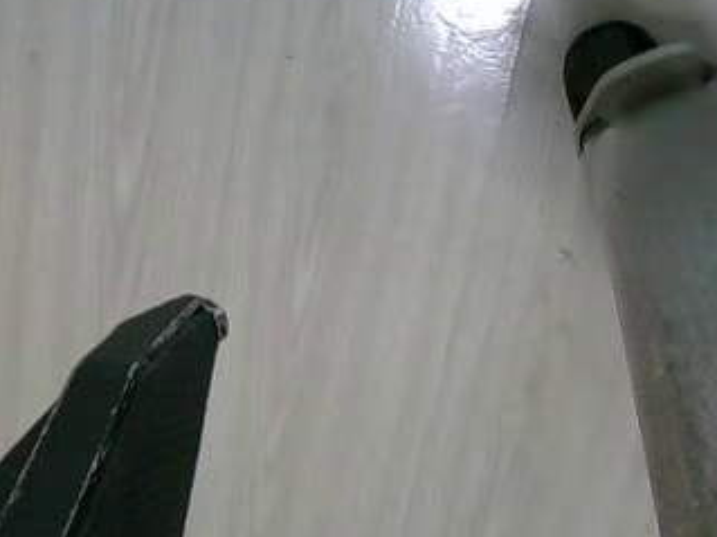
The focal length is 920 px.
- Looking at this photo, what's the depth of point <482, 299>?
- approx. 67 centimetres
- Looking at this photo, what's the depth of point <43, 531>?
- approx. 7 centimetres
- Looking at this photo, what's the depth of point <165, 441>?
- approx. 9 centimetres
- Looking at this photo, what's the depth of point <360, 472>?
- approx. 73 centimetres
